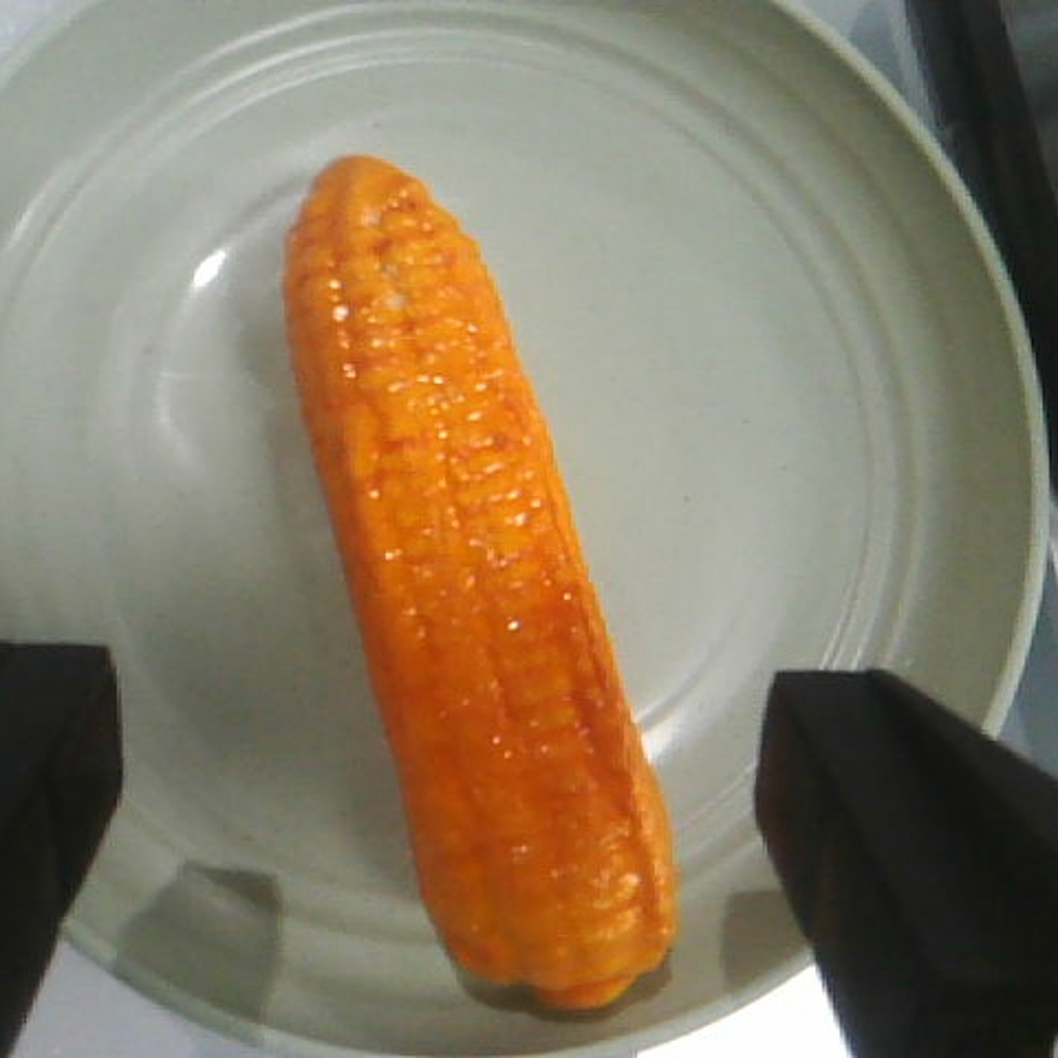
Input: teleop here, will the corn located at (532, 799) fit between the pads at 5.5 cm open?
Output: yes
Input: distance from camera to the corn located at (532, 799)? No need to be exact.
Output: approximately 15 cm
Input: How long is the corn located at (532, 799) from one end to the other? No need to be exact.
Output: approximately 13 cm
